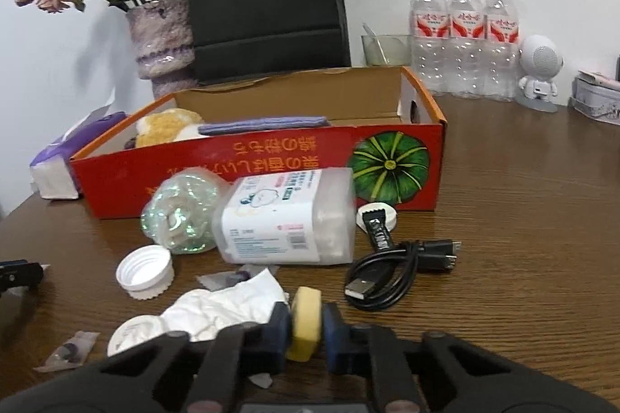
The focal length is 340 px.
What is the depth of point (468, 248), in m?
0.206
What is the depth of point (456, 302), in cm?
17.2
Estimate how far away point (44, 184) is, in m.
0.357
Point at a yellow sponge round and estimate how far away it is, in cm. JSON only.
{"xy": [305, 323], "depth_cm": 11.7}
